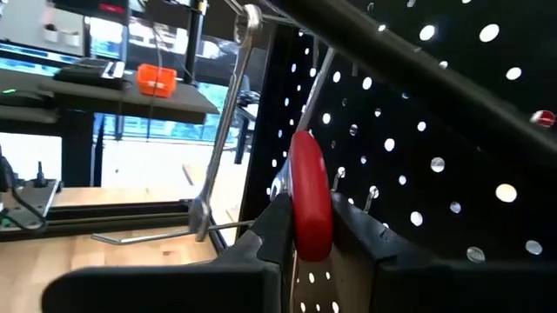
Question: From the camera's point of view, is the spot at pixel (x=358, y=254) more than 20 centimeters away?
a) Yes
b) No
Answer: b)

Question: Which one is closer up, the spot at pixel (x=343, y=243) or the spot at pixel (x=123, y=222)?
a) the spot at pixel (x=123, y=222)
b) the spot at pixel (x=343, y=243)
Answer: b)

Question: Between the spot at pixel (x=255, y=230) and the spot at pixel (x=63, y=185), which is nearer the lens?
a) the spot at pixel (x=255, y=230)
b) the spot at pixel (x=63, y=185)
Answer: a)

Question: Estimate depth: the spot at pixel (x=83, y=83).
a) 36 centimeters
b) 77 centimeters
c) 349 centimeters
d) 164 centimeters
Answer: b)

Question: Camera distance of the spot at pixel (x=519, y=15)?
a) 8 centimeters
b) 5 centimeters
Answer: a)

